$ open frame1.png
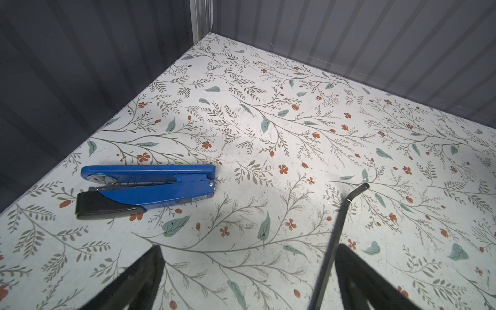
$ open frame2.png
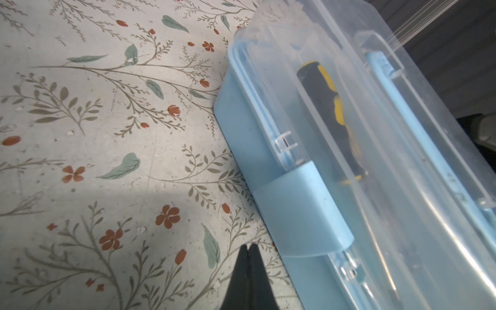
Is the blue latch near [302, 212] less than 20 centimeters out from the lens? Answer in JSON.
{"result": true}
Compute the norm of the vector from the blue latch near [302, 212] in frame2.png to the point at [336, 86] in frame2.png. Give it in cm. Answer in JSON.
{"result_cm": 7.2}
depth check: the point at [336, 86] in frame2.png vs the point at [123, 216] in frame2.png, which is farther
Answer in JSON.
{"result": "point at [123, 216] in frame2.png"}
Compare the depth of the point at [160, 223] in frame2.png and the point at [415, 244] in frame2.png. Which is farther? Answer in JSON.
{"result": "point at [160, 223] in frame2.png"}
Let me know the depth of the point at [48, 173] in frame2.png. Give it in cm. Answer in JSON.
{"result_cm": 11.4}
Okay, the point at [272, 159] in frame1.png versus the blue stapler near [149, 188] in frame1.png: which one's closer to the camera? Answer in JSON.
{"result": "blue stapler near [149, 188] in frame1.png"}
